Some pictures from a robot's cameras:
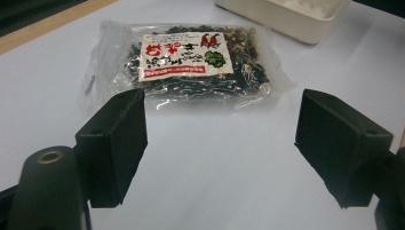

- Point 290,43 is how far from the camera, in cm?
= 41.4
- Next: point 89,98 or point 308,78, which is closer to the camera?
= point 89,98
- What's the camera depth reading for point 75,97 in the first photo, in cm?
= 31.5
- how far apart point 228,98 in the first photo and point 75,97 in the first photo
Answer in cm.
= 19.2
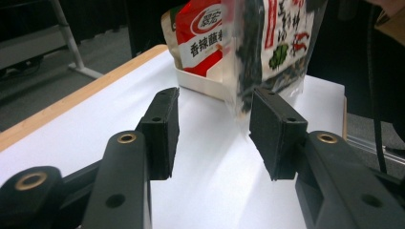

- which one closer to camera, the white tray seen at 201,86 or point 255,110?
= point 255,110
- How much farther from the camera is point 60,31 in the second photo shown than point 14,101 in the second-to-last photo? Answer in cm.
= 126.2
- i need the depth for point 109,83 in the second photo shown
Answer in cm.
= 52.2
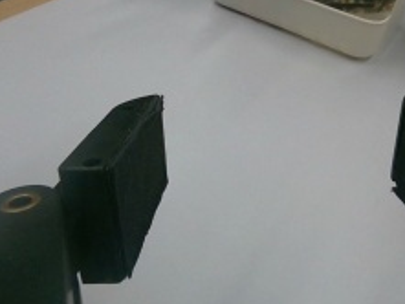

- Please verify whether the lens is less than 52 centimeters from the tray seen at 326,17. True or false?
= true
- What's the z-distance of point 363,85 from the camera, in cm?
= 38.8
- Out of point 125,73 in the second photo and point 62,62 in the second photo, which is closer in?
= point 125,73 in the second photo
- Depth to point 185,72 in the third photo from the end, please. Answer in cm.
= 31.6
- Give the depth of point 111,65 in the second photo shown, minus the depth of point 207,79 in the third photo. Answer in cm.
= 154.0
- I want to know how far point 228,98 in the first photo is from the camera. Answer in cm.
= 30.8
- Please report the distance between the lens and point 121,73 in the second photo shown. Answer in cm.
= 57.7
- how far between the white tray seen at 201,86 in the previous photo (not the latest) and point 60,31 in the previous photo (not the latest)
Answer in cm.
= 165.0
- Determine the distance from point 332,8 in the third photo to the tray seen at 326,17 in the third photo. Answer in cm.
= 4.4
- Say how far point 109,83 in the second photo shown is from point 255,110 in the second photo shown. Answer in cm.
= 49.7
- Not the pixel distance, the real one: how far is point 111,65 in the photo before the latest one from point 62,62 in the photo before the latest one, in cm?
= 46.2
